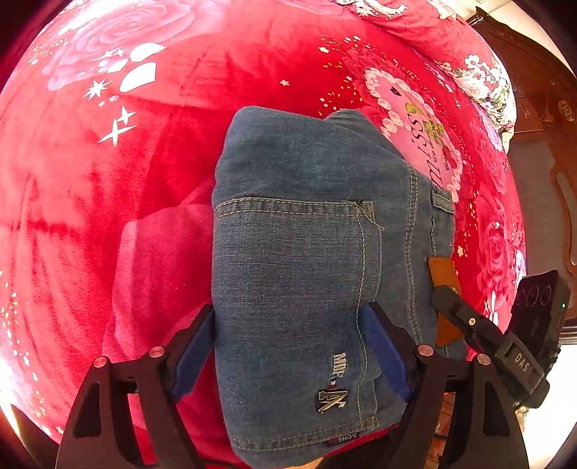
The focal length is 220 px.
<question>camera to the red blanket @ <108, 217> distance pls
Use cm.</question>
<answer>Approximately 10.5 cm.</answer>
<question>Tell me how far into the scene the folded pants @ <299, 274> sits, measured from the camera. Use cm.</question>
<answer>Roughly 10.9 cm from the viewpoint.</answer>
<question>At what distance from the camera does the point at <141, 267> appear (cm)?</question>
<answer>Depth: 10.8 cm.</answer>
